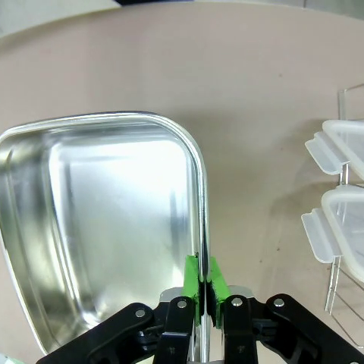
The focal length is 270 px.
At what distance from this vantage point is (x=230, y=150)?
0.309 meters

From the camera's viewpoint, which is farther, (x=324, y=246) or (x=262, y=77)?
(x=262, y=77)

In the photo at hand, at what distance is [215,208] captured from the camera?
1.048 ft

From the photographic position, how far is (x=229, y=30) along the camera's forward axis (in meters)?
0.288

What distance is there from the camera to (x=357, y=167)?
0.168 m

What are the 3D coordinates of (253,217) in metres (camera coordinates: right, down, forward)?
(0.085, 0.042, 0.317)

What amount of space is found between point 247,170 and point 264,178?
0.071 feet

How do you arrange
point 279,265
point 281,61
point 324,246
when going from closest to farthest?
point 324,246
point 281,61
point 279,265

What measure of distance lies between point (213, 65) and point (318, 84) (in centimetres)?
12.7

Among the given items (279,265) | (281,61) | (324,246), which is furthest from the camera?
(279,265)

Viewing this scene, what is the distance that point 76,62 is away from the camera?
311 millimetres

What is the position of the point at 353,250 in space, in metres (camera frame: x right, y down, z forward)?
(0.137, 0.054, 0.186)

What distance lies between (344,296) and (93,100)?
429mm

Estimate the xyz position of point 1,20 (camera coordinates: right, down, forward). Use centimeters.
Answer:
(-101.6, -91.1, 111.5)

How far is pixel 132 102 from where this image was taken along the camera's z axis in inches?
12.27

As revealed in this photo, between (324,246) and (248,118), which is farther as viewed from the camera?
(248,118)

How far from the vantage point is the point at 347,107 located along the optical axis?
0.286 metres

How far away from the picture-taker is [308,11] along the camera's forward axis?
273 millimetres

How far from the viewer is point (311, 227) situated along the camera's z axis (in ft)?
0.748

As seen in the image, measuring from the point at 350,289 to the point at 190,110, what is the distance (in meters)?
0.326

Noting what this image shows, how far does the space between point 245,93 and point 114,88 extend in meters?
0.153

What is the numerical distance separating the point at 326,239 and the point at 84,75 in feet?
1.055
